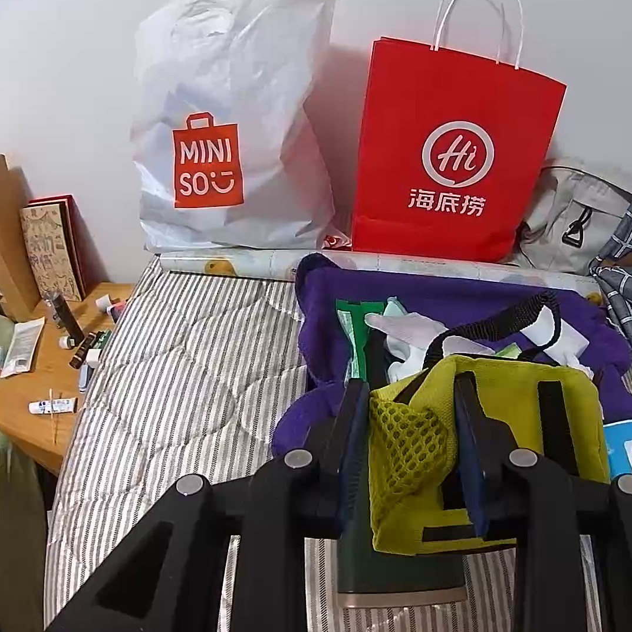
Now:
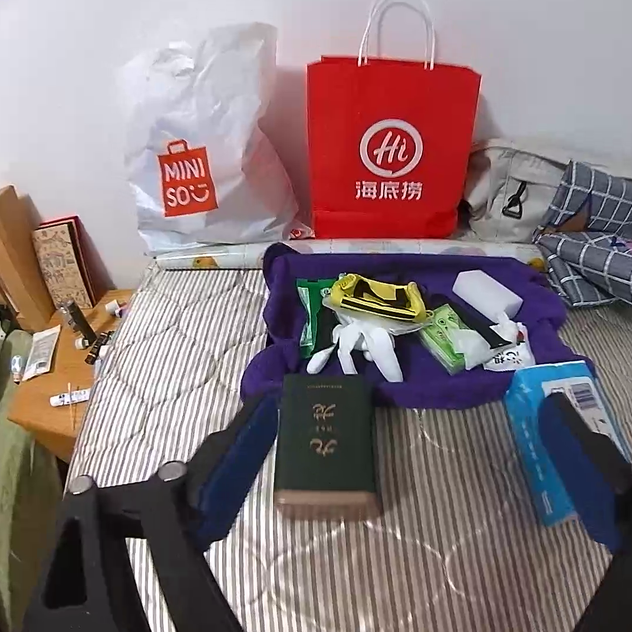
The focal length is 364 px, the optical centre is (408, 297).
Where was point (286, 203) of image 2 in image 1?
[322, 204]
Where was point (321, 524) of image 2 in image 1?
[381, 611]
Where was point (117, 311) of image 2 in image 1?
[109, 309]
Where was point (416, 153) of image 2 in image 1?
[485, 164]
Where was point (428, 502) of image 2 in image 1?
[500, 574]
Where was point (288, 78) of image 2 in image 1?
[342, 58]
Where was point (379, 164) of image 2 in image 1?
[442, 171]
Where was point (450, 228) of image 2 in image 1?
[505, 251]
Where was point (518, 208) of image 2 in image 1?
[579, 236]
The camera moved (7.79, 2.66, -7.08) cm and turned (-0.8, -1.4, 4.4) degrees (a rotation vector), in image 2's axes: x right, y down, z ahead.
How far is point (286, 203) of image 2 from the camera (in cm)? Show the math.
In image 1: (322, 204)
Lens distortion: too large to triangulate
Depth by eye ≈ 50.6 cm
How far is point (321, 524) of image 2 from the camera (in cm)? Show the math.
In image 1: (381, 611)
Lens distortion: too large to triangulate
Depth by eye ≈ 26.6 cm
